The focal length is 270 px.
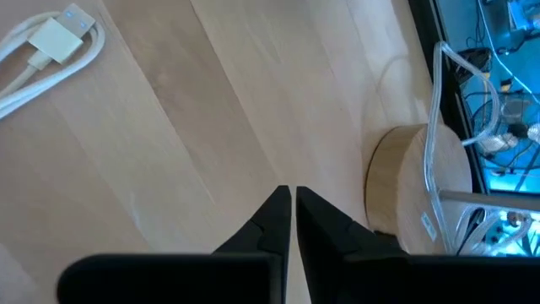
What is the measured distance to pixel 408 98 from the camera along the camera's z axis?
0.294m

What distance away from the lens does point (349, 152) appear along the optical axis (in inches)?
9.59

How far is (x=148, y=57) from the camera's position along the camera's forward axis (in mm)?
157

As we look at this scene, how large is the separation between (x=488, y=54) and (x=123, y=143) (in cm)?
38.1

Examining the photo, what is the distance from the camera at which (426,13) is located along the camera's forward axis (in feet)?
0.961

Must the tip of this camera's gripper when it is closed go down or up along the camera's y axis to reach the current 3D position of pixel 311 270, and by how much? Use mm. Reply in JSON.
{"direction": "down", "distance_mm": 18}

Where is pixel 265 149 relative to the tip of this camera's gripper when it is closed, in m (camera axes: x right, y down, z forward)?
(-0.014, -0.020, 0.088)

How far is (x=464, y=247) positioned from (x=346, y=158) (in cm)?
14.6

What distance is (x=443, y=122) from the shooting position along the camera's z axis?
1.045 ft

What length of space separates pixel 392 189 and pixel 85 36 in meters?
0.236

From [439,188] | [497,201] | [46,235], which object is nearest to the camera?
[46,235]

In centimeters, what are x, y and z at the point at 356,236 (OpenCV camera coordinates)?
(2.1, 2.1, 6.6)

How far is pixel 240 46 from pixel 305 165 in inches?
3.95

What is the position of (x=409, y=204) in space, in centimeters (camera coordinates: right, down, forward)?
(12.0, 4.6, 23.4)

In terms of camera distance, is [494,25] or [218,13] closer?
[218,13]

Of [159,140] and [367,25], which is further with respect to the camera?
[367,25]

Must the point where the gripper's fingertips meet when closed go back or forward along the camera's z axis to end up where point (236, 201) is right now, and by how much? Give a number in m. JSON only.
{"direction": "forward", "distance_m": 0.075}

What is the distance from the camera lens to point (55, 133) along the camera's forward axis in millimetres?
133

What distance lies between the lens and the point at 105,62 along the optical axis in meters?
0.145

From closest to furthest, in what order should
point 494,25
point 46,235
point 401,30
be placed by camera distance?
point 46,235 → point 401,30 → point 494,25

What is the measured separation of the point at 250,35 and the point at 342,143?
11.7 cm

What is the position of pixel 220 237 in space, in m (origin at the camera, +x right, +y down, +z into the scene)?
(-0.032, 0.056, 0.178)

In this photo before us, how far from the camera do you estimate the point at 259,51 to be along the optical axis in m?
0.196

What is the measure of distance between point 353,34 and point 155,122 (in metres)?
0.191

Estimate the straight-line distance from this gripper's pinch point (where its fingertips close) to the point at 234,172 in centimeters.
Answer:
8.2

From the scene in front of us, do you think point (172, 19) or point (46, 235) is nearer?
point (46, 235)

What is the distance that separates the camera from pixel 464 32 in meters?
2.098
